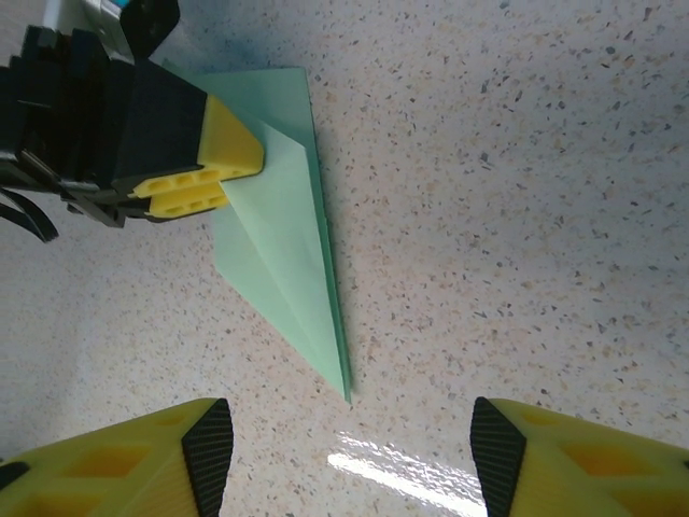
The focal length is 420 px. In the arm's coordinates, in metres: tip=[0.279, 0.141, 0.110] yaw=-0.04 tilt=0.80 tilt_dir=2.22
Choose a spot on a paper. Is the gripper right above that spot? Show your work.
Paper: pixel (273, 255)
Where the gripper would land: (484, 368)
Error right in the image ≈ -0.106 m
Error up in the image ≈ 0.056 m
Image right, in the arm's axes = (cos(yaw), sin(yaw)) = (cos(-0.04), sin(-0.04)) = (0.999, -0.040)
Image up, in the arm's axes = (-sin(yaw), cos(yaw)) = (0.040, 0.999)
Move = error right × image right + error up × image up = -0.106 × (0.999, -0.040) + 0.056 × (0.040, 0.999) = (-0.104, 0.060) m
New position = tip + move = (0.279, 0.141) + (-0.104, 0.060) = (0.175, 0.201) m
Length of the move = √((-0.104)² + 0.060²) = 0.120 m
Lined up (within 0.02 m)? 0.120 ≥ 0.02, so no
